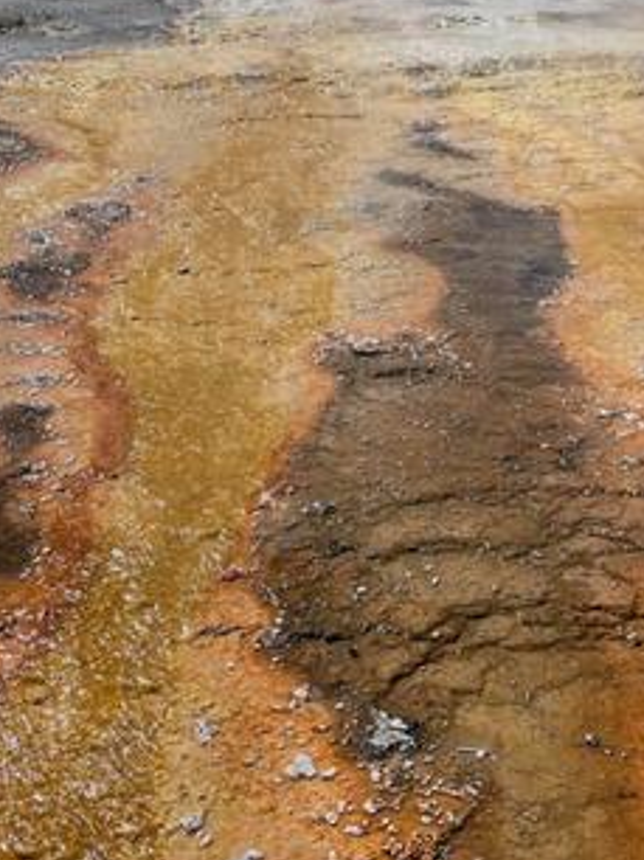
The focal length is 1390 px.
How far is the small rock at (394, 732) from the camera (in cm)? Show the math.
Opposite edges: (365, 736), (417, 736)
Actual span ~ 12.3 cm
Span in the image = 417 - 365 = 52 px
Distance = focal length * actual span / span in the image = 1390 * 12.3 / 52 = 328.8 cm
